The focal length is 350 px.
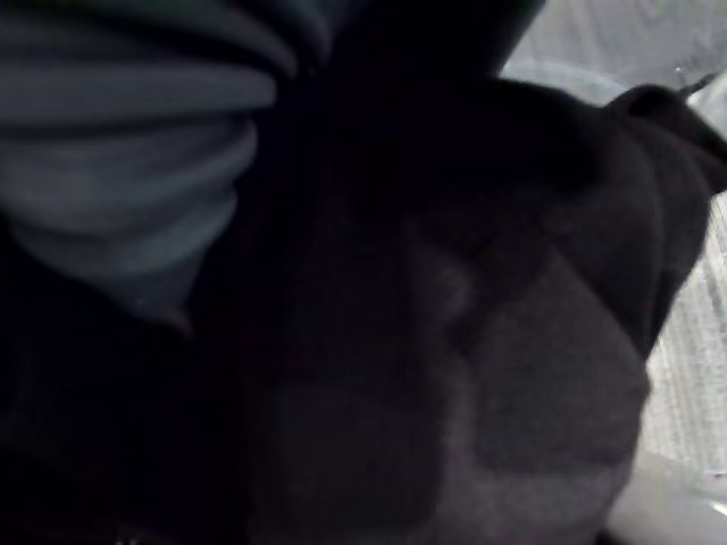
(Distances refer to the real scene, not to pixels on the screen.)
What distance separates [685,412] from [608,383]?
51.0 cm

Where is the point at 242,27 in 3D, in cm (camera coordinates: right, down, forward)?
(-2.0, -4.8, 6.4)

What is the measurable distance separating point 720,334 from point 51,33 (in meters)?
0.64

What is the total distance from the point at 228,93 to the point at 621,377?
0.313 feet

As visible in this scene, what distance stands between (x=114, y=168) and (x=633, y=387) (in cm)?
10.7

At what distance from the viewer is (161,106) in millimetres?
64

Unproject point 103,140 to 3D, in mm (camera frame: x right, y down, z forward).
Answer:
(-45, -27, 64)

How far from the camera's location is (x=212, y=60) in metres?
0.07

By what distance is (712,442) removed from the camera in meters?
0.41

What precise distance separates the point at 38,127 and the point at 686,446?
0.61 m

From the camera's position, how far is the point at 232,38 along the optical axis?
64 millimetres

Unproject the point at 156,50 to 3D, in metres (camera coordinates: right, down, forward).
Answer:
(-0.034, -0.041, 0.060)

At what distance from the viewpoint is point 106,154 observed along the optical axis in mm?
65

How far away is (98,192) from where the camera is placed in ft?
0.22

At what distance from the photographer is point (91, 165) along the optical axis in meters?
0.07

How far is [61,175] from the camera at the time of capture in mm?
64

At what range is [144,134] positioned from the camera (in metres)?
0.07

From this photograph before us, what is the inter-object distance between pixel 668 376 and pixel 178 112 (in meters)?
0.58
